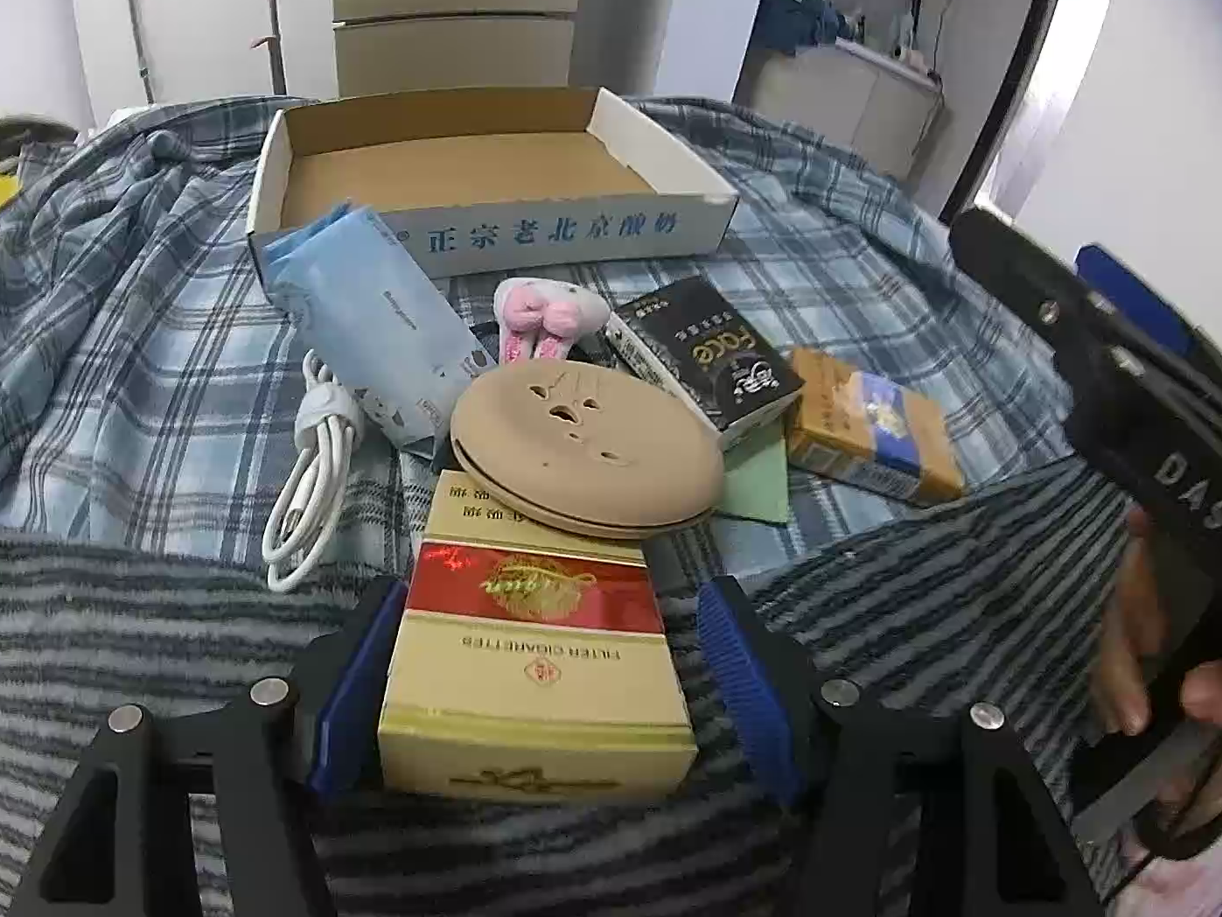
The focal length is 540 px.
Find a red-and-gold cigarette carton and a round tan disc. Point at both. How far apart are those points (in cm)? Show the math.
Red-and-gold cigarette carton: pixel (534, 643), depth ≈ 9.3 cm
Round tan disc: pixel (585, 453), depth ≈ 12.9 cm
Offset in the image plane ≈ 3.6 cm
Depth offset = 12.9 − 9.3 = 3.6 cm
Distance = √(offset in the image plane² + depth offset²) = √(3.6² + 3.6²) = 5.1 cm
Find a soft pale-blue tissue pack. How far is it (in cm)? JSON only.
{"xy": [373, 332], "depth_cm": 14.8}
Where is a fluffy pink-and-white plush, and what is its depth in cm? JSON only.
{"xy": [547, 315], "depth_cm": 19.4}
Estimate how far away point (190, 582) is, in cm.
11.4
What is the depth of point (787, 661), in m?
0.081
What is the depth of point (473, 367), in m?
0.175
